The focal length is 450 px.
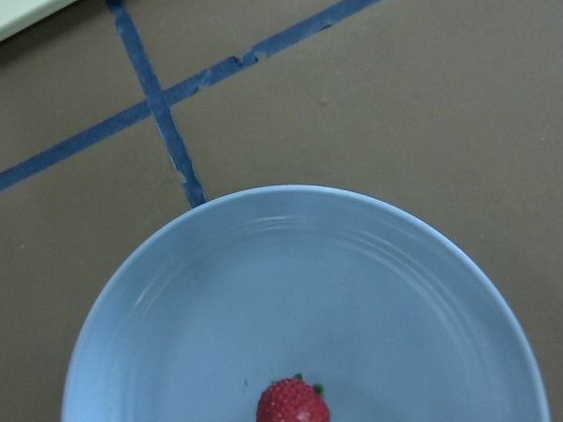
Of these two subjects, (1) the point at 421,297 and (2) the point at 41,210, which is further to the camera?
(2) the point at 41,210

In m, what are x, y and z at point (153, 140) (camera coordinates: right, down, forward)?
(-0.068, -0.037, 0.237)

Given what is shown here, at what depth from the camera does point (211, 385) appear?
208mm

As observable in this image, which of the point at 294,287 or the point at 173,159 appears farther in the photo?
the point at 173,159

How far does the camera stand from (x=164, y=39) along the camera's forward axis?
245 mm

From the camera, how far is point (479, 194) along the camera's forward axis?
0.21 m

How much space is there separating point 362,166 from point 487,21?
0.310 ft

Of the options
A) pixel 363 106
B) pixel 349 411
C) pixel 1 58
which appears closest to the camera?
pixel 349 411

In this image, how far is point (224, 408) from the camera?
20.6 centimetres

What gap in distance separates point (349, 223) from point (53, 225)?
0.515ft

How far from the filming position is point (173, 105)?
238mm

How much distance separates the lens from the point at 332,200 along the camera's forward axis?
0.19 m

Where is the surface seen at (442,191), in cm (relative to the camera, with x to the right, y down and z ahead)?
(7.6, -0.9, 21.0)

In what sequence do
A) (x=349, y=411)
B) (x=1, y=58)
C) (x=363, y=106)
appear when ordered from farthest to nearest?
(x=1, y=58), (x=363, y=106), (x=349, y=411)

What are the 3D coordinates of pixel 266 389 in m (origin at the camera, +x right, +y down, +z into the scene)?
(-0.007, 0.081, 0.204)

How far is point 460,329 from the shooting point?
0.19m

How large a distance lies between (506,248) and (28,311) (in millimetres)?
239

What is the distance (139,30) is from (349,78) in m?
0.12

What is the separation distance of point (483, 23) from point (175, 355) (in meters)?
0.22

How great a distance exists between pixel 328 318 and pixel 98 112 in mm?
164

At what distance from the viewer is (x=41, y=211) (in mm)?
241

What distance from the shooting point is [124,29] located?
249 millimetres

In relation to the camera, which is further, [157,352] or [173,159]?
[173,159]
